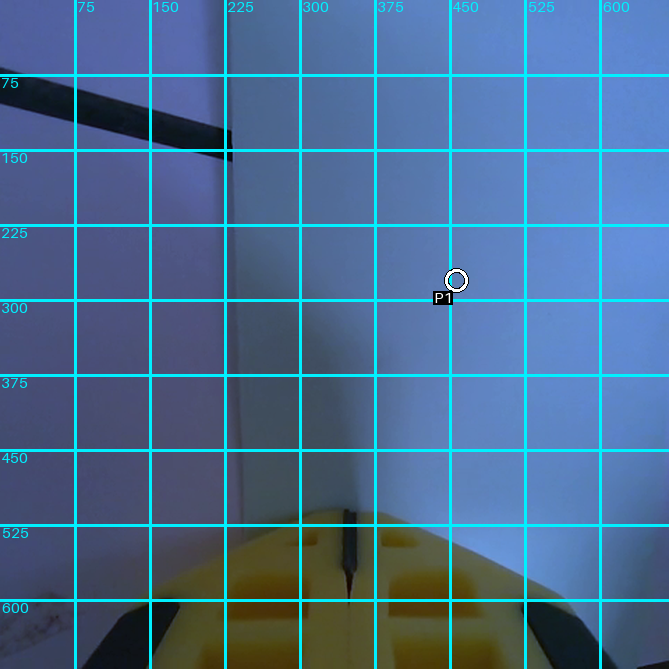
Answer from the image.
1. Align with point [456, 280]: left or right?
Right
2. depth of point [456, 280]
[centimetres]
About 9.4 cm
